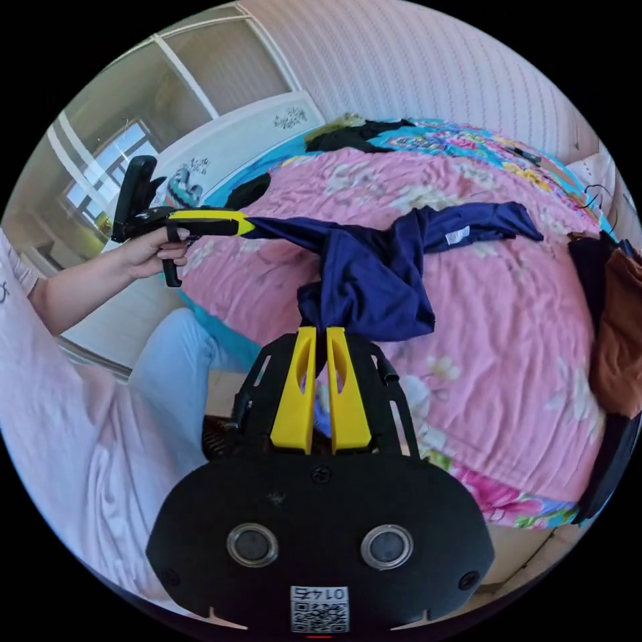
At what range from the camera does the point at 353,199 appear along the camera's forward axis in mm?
422

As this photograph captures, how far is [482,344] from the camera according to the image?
187 mm

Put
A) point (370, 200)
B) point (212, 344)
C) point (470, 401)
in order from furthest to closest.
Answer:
point (212, 344)
point (370, 200)
point (470, 401)

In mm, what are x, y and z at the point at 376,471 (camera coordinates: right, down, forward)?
(16, 42, 43)

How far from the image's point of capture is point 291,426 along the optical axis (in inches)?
2.46

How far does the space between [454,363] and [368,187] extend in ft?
1.636

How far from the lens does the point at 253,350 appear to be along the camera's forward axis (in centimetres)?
35.1

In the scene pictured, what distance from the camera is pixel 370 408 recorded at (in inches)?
2.69

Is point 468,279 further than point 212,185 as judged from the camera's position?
No

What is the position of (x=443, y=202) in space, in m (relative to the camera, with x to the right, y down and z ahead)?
(0.280, -0.286, 0.319)

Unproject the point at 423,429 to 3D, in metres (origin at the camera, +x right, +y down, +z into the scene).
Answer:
(0.123, 0.123, 0.186)

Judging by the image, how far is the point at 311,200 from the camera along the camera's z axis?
47.3 centimetres

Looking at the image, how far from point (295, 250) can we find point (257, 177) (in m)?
0.759

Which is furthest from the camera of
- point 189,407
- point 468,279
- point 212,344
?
point 212,344

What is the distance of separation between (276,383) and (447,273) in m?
0.284

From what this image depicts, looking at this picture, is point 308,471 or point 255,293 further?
point 255,293

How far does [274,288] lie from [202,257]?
1.312 feet

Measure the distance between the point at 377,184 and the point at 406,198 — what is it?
0.122 metres

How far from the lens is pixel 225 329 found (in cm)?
40.4

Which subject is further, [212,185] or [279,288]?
[212,185]

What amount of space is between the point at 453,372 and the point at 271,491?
23.1 cm

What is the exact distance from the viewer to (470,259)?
0.754 feet

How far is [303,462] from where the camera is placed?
0.047m
